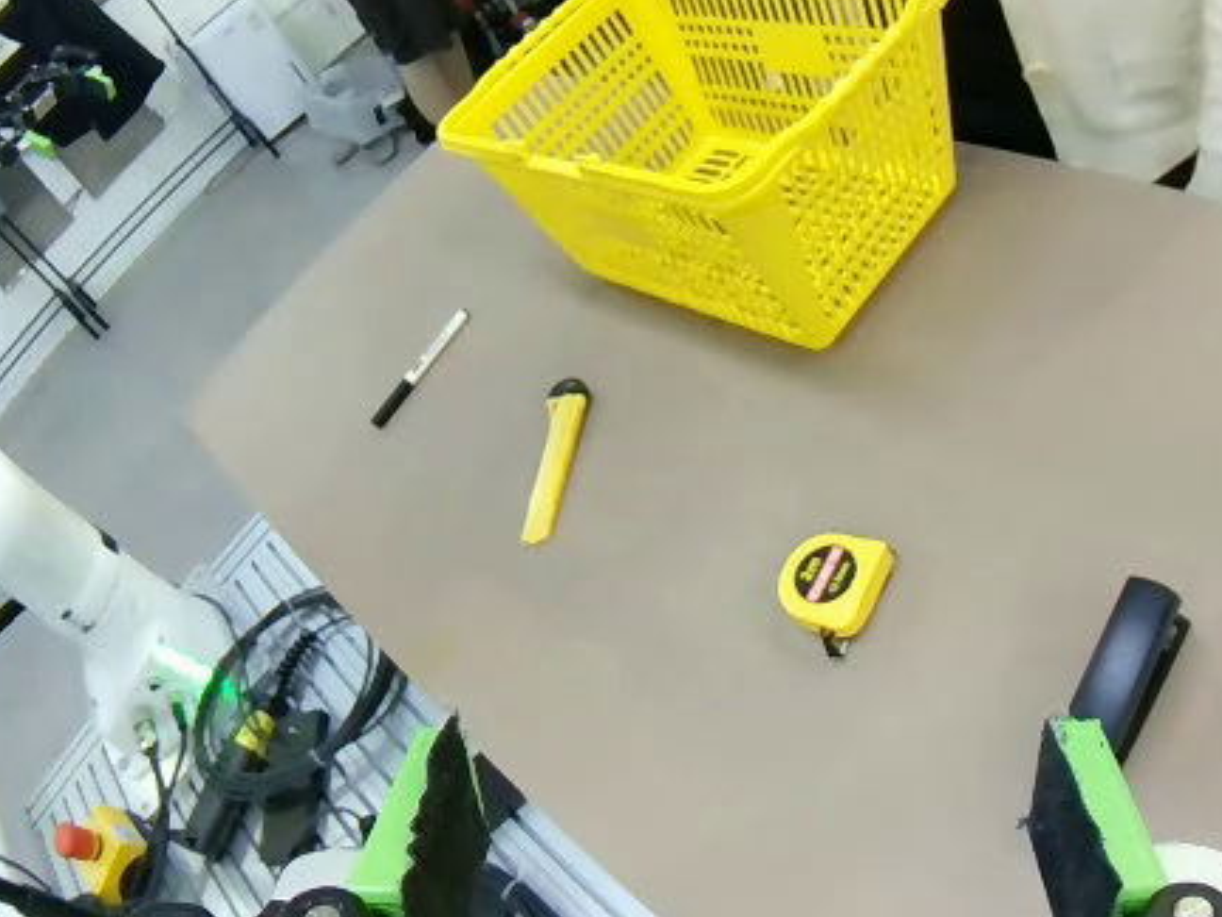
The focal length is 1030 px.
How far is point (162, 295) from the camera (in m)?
3.52
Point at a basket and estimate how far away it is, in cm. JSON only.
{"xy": [722, 128], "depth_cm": 89.8}
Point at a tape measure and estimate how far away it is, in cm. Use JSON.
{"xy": [835, 575], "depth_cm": 58.3}
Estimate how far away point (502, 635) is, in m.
0.76
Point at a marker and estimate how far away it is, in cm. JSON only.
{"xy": [414, 377], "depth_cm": 100.4}
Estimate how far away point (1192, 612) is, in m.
0.51
